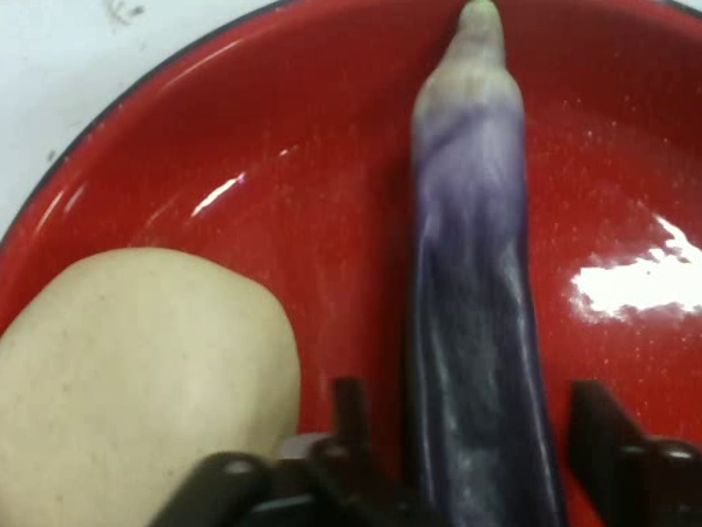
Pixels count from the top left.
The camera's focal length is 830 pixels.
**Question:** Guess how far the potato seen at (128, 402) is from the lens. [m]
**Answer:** Roughly 0.186 m

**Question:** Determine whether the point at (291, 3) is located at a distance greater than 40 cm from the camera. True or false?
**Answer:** False

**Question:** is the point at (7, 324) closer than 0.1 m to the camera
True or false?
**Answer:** False

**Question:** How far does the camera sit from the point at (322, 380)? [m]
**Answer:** Roughly 0.231 m

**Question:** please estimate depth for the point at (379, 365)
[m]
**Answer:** Roughly 0.231 m

